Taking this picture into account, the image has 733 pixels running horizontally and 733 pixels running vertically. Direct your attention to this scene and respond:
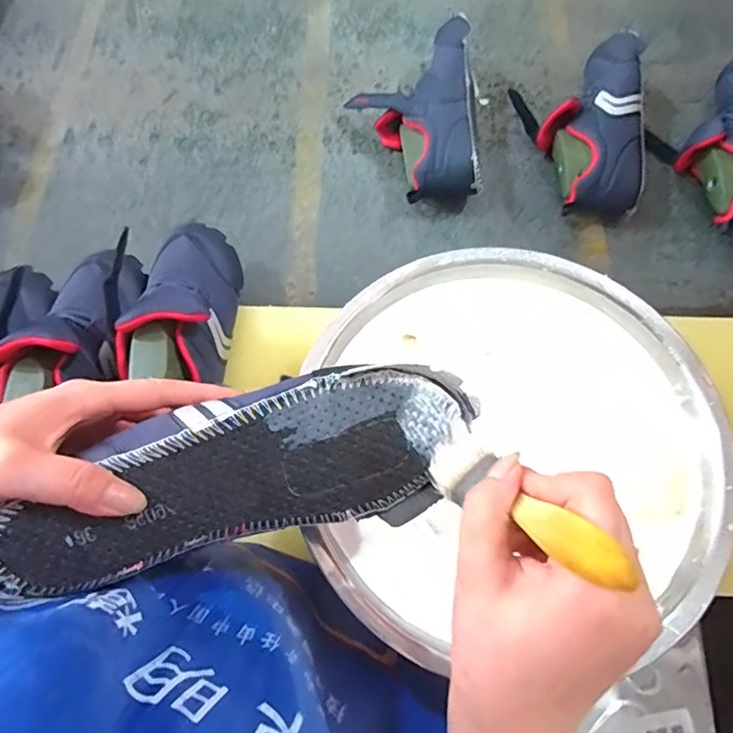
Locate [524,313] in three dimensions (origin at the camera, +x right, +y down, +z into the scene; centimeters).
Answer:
(14.1, -4.7, 45.9)

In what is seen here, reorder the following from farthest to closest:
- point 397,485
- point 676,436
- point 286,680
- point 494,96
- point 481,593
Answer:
point 494,96, point 676,436, point 397,485, point 286,680, point 481,593

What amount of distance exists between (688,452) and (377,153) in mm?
512

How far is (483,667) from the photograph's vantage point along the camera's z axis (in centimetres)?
21.1

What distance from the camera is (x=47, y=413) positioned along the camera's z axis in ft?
0.884

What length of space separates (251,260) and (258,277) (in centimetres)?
2.8

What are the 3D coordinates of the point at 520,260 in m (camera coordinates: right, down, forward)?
(0.138, -0.096, 0.461)

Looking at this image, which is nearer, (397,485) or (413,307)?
(397,485)

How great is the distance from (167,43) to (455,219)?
513 mm

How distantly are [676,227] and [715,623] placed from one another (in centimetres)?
83.5

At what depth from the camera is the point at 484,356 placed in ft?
1.481

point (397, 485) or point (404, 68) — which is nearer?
point (397, 485)

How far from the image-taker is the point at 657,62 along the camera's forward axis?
0.730m

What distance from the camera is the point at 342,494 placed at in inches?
11.30

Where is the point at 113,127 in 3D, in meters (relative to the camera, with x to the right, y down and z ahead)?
(-0.345, -0.327, 0.701)

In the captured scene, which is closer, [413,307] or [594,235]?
[413,307]

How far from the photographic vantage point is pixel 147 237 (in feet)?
2.107

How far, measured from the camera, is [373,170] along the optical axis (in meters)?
0.675

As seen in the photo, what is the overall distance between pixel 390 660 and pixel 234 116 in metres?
0.682

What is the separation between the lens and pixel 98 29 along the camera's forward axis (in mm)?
773

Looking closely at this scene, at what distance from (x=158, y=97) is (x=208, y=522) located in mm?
678

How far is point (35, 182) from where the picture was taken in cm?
66.4

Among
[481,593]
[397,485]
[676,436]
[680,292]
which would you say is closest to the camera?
[481,593]
